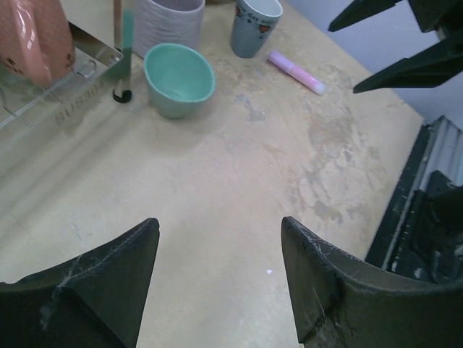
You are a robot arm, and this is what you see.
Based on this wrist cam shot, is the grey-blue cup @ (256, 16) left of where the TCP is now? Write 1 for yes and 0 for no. 0
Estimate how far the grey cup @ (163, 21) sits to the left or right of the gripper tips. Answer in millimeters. 80 millimeters to the left
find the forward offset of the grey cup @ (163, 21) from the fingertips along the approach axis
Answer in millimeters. ~299 millimeters
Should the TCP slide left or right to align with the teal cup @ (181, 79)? Left
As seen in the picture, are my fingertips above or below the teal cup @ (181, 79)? Below
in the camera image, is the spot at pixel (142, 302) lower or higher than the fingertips Lower
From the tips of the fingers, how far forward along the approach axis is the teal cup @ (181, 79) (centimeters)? ~27.4 centimeters
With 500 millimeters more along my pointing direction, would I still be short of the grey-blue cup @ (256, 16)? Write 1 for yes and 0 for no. 0
